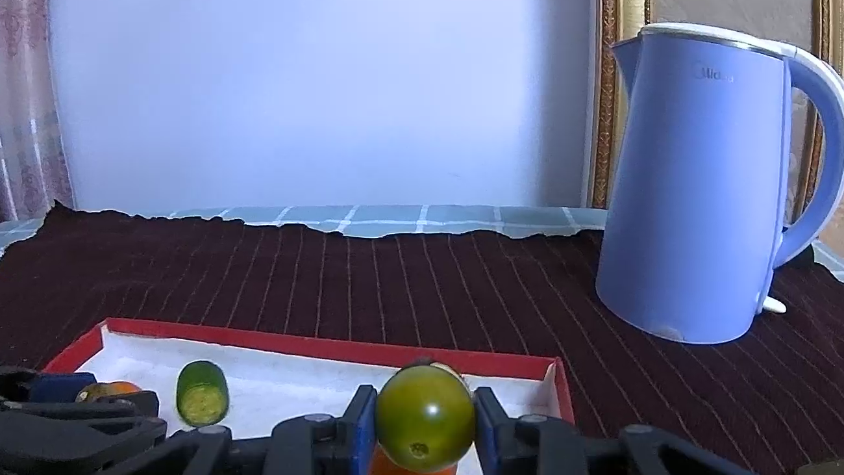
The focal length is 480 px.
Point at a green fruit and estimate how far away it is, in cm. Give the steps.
Pixel: (424, 407)
Edge pixels: (425, 365), (425, 472)
Apparent size = 472 - 365 = 107 px
Physical size ≈ 3.0 cm
Depth = focal length · physical size / apparent size = 480 · 3.0 / 107 = 13.5 cm
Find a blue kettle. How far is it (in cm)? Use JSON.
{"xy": [694, 240], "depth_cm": 30.2}
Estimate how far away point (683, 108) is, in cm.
27.9
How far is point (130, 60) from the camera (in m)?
0.797
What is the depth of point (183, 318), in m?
0.359
